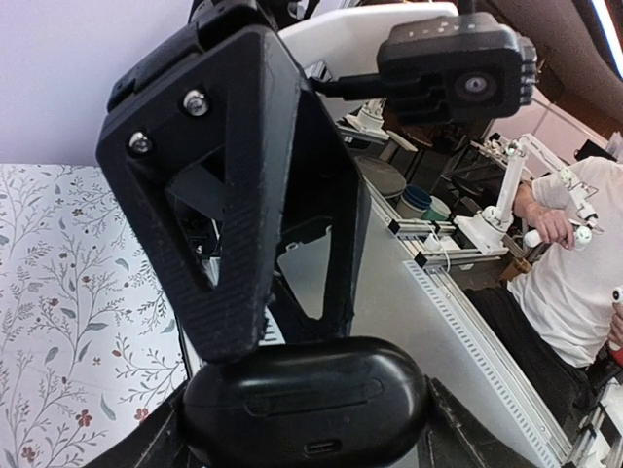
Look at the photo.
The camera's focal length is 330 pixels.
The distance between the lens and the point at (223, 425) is 6.5 cm.
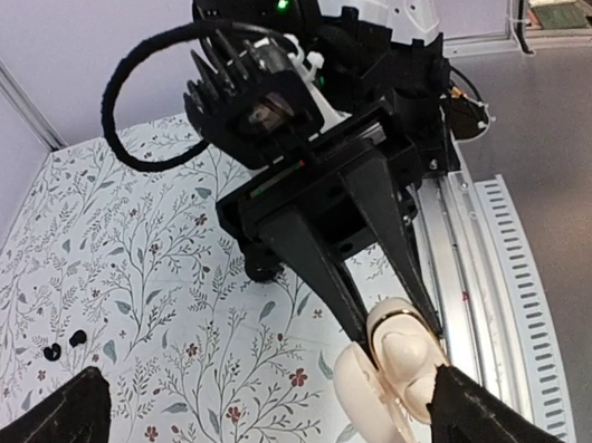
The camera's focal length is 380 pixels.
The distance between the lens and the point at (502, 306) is 33.5 cm.
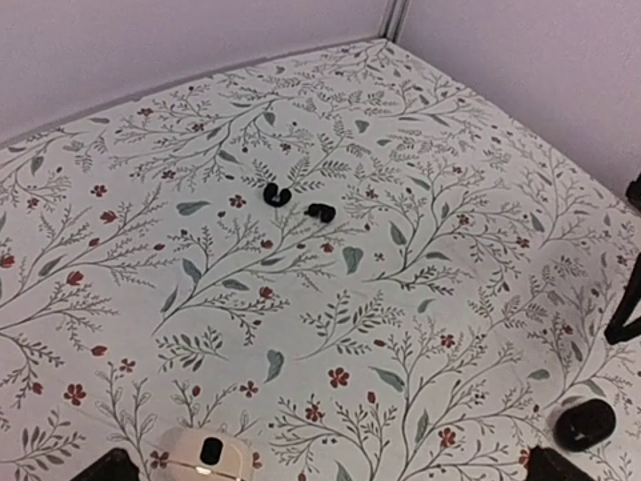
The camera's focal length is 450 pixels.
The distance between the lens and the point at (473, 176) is 54.5 cm.
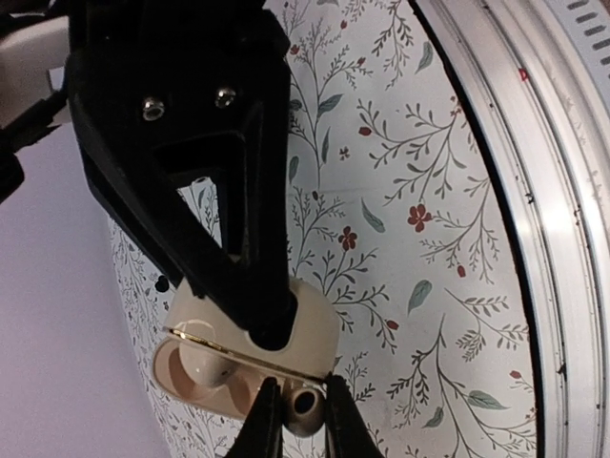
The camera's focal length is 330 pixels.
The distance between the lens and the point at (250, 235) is 8.9 cm.
